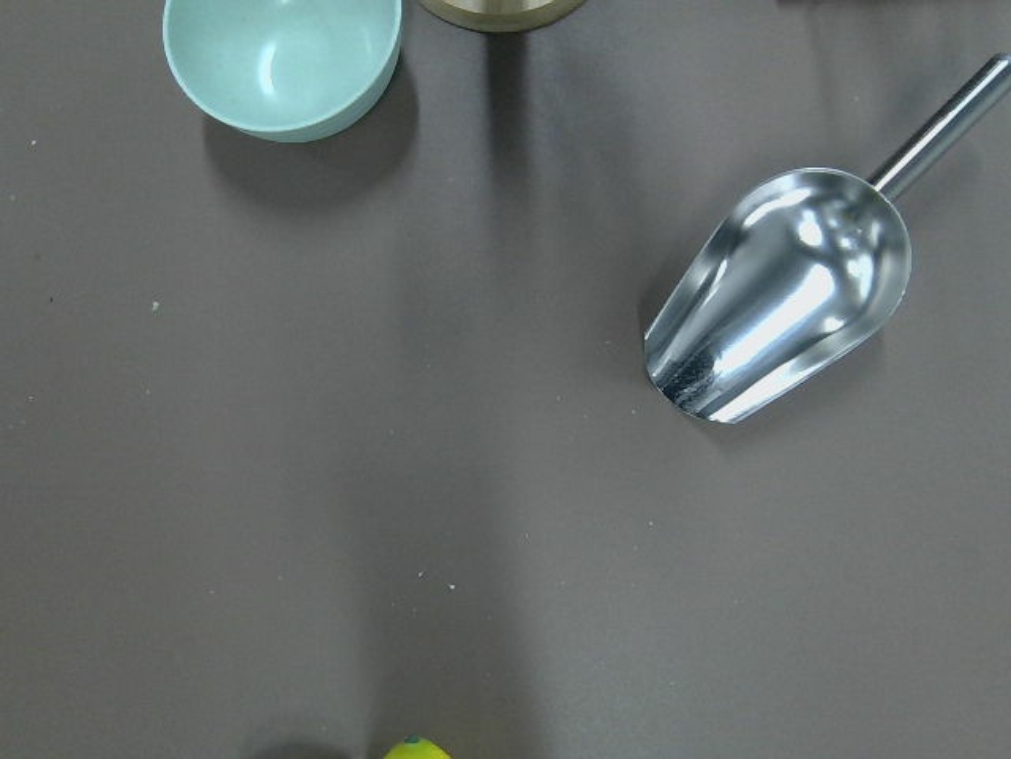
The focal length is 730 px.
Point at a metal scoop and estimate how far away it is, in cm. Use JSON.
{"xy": [782, 301], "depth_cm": 39.2}
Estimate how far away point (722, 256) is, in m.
0.393
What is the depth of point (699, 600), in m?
0.402
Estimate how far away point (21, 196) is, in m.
0.461
